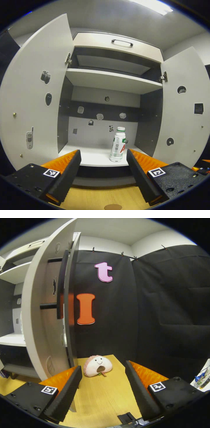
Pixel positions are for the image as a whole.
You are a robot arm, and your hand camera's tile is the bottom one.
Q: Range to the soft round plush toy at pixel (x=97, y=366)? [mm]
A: 554
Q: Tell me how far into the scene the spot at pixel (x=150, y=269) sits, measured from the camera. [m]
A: 0.737
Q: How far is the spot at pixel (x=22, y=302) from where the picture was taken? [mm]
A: 78
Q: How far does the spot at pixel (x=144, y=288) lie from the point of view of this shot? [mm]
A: 843
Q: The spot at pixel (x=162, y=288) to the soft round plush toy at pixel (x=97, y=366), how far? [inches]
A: 35.8
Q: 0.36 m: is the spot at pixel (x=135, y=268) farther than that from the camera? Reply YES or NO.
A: YES
